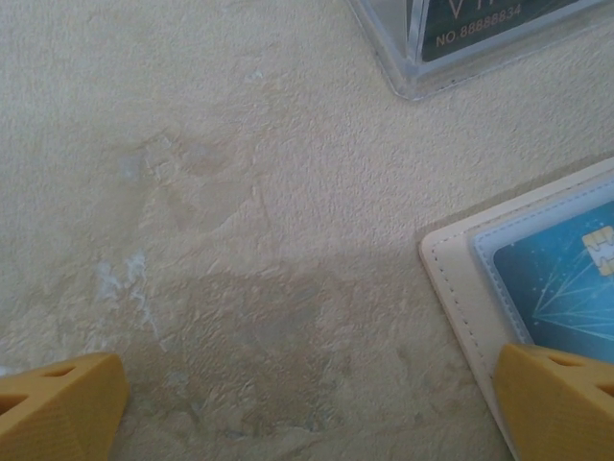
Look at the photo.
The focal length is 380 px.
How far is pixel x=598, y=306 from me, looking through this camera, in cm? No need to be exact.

9 cm

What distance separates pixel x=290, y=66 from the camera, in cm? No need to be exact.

11 cm

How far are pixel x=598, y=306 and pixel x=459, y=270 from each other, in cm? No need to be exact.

3 cm

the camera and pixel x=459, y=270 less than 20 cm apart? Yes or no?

yes

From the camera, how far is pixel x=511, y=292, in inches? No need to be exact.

4 in

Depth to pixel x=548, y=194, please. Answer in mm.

104 mm

